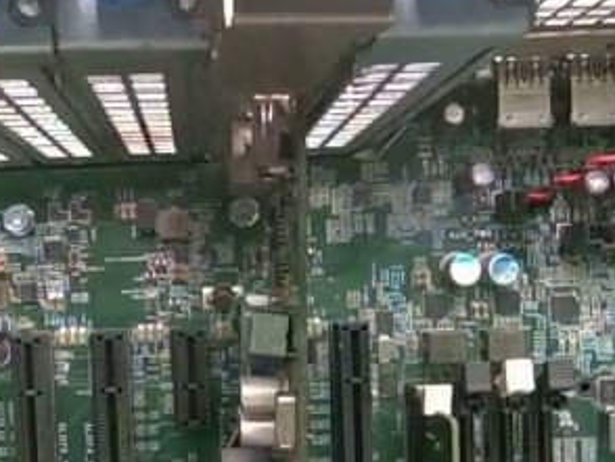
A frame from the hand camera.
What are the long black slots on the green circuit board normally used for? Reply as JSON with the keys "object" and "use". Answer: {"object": "expansion slot", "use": "plugging add-on cards into a computer"}
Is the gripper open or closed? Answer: Can't tell from this photo.
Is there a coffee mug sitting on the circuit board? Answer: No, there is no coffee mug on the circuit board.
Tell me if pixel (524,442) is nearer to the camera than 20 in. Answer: yes
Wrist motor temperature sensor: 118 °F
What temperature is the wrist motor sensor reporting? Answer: The wrist motor sensor is reporting 118 °F.
